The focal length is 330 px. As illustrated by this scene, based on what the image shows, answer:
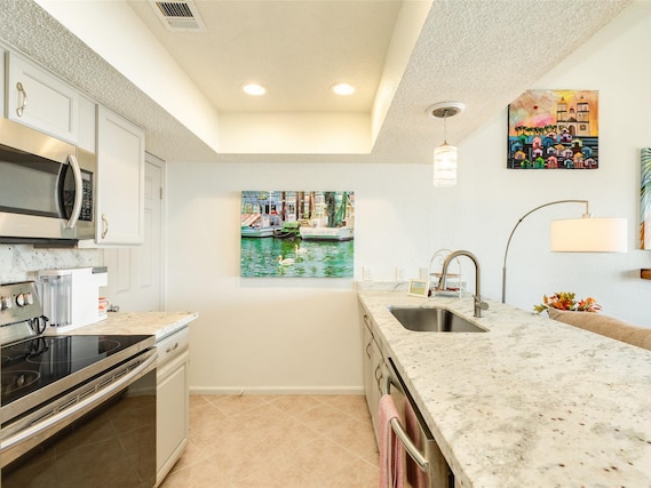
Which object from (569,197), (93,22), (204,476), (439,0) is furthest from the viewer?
(569,197)

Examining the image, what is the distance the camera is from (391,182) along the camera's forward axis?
2.96 meters

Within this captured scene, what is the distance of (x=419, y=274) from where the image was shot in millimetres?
2919

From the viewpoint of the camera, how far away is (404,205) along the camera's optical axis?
2.96 m

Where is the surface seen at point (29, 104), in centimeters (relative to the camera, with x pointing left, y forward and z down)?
(119, 135, -56)

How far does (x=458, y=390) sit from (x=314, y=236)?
217 centimetres

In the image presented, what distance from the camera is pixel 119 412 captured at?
4.48 feet

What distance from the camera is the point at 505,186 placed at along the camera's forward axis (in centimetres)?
288

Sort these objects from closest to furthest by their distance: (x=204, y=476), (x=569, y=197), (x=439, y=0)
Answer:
(x=439, y=0) → (x=204, y=476) → (x=569, y=197)

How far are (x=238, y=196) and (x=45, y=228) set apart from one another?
1.68 meters

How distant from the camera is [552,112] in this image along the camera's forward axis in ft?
9.28

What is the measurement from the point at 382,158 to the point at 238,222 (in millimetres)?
1411

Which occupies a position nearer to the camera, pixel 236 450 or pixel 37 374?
pixel 37 374

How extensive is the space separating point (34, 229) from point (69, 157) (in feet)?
1.19

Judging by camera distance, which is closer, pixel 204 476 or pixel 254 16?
pixel 254 16

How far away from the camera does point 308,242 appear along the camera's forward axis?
9.65 feet

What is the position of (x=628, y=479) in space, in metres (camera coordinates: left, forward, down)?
(-0.49, 0.52, 0.38)

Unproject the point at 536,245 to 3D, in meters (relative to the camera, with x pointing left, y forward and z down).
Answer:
(-1.88, 2.86, 0.01)

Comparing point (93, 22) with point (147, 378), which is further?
point (147, 378)

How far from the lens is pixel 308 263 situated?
9.67 feet

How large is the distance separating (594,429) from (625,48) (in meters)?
3.66

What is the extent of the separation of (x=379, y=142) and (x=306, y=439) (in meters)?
2.16

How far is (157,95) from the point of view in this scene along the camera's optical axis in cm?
176
